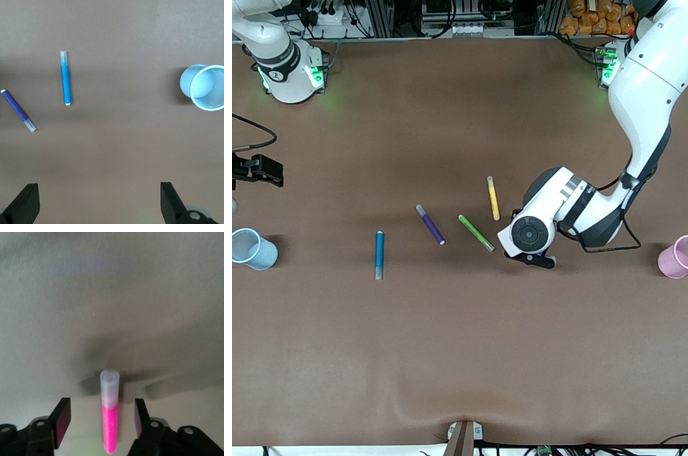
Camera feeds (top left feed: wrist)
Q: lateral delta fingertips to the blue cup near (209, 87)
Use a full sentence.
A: The off-center distance of the blue cup near (209, 87) from the gripper centerline is 23.9 cm to the right.
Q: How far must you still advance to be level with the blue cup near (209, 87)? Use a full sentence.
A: The forward offset of the blue cup near (209, 87) from the gripper's fingertips along the gripper's pointing direction is 32.9 cm.
